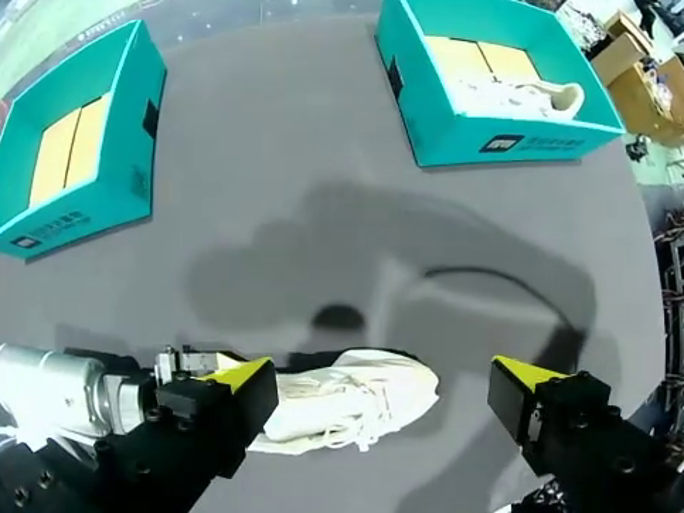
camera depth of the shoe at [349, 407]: 11.0 inches
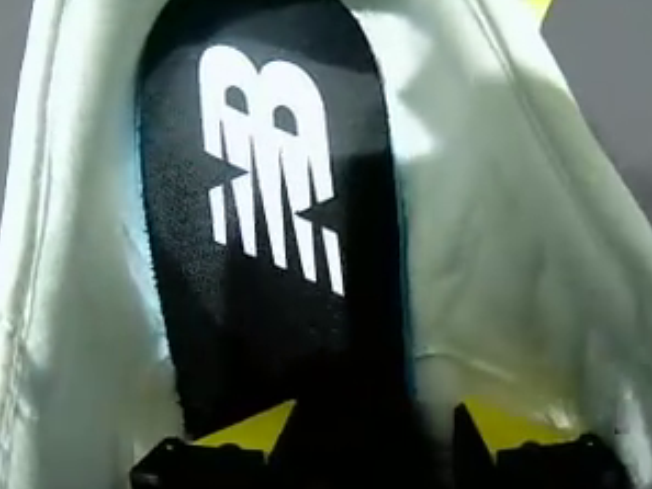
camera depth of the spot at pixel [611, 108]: 4.8 inches
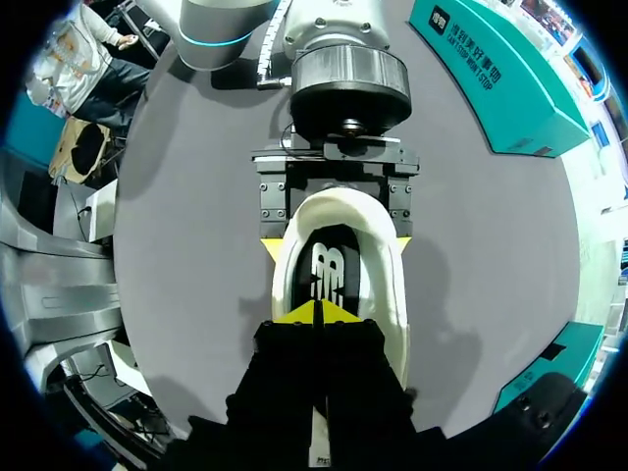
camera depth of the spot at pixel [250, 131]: 9.1 inches
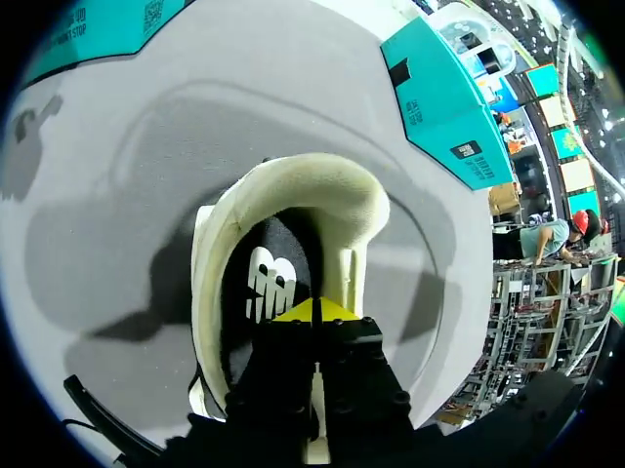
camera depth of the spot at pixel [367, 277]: 8.4 inches
